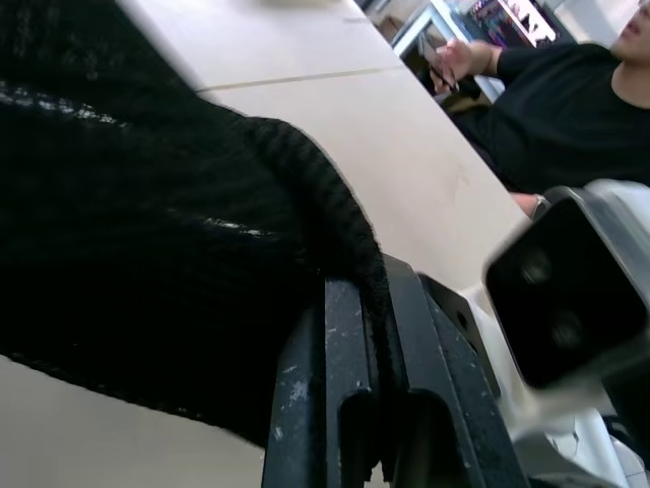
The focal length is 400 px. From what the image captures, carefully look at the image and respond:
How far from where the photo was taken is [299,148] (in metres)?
0.087

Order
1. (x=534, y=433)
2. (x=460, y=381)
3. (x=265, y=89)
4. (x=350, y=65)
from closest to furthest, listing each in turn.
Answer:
(x=460, y=381)
(x=534, y=433)
(x=265, y=89)
(x=350, y=65)

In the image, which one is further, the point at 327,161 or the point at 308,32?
the point at 308,32

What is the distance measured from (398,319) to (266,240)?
29mm

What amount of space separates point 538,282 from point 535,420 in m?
0.048

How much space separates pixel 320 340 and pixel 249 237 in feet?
0.081

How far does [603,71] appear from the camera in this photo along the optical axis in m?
0.890

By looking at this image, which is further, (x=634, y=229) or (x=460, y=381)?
(x=634, y=229)

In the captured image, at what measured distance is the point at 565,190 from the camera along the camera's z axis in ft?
0.349

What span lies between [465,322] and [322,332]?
8.4 centimetres

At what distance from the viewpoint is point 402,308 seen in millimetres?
70

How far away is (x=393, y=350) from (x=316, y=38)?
18.42 inches

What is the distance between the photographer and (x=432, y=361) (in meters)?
0.062

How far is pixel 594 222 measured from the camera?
0.307ft

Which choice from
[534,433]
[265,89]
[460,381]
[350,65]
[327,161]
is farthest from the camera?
[350,65]

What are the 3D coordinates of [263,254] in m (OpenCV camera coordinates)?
(-0.012, 0.002, 0.078)

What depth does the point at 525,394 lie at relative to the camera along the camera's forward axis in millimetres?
126

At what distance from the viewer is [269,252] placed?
7.8 centimetres

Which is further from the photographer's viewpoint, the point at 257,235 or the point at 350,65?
the point at 350,65

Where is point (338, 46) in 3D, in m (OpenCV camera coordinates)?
(0.017, -0.242, 0.483)

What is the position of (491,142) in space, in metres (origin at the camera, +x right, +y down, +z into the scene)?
(0.410, -0.255, 0.985)

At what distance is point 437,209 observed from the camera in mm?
416
